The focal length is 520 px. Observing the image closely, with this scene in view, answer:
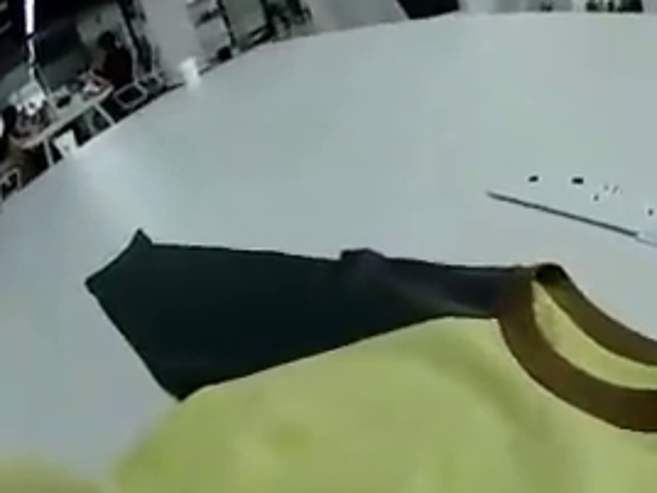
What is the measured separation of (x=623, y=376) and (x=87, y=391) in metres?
0.358

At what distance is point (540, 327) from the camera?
9.13 inches

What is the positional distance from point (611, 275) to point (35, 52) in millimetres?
6237

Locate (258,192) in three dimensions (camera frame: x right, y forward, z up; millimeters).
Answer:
(-74, 537, 56)

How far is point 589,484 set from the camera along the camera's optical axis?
0.521 feet

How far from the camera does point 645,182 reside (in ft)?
1.016

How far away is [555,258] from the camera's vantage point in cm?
28.3

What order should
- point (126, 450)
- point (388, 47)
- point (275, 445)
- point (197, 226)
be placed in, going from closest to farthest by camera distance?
1. point (275, 445)
2. point (126, 450)
3. point (197, 226)
4. point (388, 47)

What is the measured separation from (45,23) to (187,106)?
5.086 meters

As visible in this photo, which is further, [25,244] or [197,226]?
[25,244]

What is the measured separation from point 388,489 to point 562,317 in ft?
0.389

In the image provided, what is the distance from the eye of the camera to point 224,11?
214.55 inches

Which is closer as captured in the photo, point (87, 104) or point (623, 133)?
point (623, 133)

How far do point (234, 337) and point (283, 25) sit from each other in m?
5.446

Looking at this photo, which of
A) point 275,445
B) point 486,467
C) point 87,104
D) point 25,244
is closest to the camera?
point 486,467

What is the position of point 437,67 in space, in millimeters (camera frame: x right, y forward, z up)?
(151, 723, 266)

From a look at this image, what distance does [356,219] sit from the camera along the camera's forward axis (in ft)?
1.345

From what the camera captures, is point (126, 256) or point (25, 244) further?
point (25, 244)

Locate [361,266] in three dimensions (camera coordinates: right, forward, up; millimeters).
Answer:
(21, 329, -13)

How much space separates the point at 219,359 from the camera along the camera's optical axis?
320mm

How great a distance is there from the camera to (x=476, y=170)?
1.331 ft

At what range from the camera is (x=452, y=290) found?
0.283 metres

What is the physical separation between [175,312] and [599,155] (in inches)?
13.87
